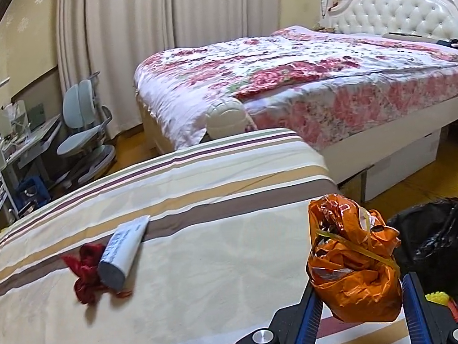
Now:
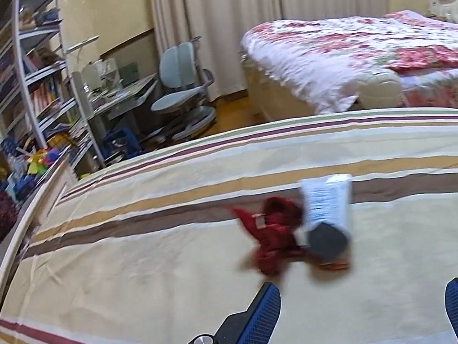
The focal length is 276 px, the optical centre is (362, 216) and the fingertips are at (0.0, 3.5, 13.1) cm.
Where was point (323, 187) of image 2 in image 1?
[124, 230]
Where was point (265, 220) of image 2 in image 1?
[81, 264]
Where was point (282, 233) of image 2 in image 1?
[90, 272]
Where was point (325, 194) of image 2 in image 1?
[120, 237]
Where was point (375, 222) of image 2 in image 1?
[157, 254]
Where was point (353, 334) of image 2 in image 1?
out of view
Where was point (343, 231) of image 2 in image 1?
[115, 267]
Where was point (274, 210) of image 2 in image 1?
[87, 255]
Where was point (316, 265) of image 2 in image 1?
[114, 294]
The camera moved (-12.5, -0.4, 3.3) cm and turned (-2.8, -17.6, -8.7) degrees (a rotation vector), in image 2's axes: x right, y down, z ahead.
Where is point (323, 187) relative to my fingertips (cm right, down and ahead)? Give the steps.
Same point in image 1: (124, 230)
Lens distortion: too large to triangulate
Depth ~ 21.0 cm
Right of the camera = (x - centre x) * depth / focal length = (323 - 362) * 21.0 / 276 = -3.0 cm
Down from the camera = (y - centre y) * depth / focal length = (187 - 216) * 21.0 / 276 = -2.2 cm
From the fingertips = (right, down, depth) - fingertips = (-3.0, -2.2, 21.0) - (0.0, 3.5, 13.1) = (-3.0, -5.7, 7.9) cm
Between the fingers? no
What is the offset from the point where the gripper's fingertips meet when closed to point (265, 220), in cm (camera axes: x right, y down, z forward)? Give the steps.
Same point in image 1: (81, 264)
Lens distortion: too large to triangulate
Depth ~ 17.0 cm
Right of the camera ~ -6.2 cm
Down from the camera ~ 0.3 cm
From the fingertips = (right, down, depth) - fingertips = (-6.2, 0.3, 17.0) - (0.0, 3.5, 13.1) = (-6.2, -3.2, 3.9) cm
Between the fingers? no
